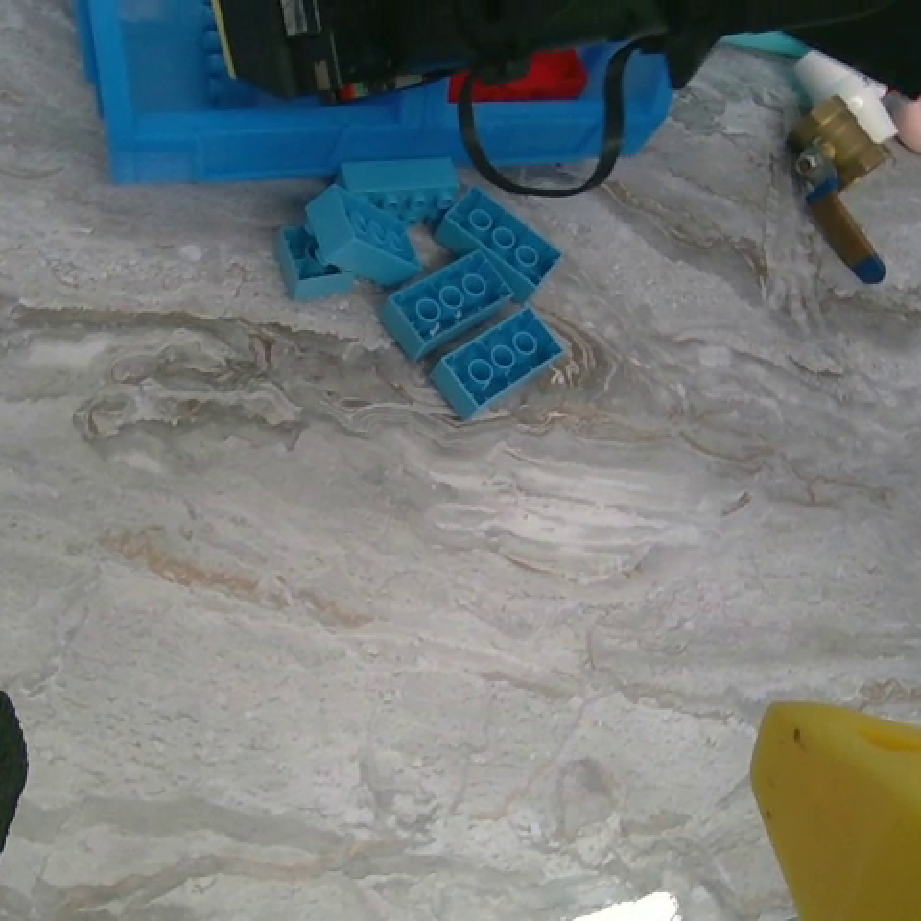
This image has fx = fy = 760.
In image terms, to be aligned with the gripper, the light blue brick near column 444, row 306 must travel to the left.
The correct sideways move for the gripper to line up with the light blue lego near column 511, row 354 is to the right.
Best lateral move for the gripper to clear the blue tray near column 183, row 123: right.
Sliding the light blue brick near column 444, row 306 over to the blue tray near column 183, row 123 would move it in the image in this vertical direction: up.
The way the blue tray near column 183, row 123 must go, vertically in the frame, to land at the light blue lego near column 511, row 354 is down.
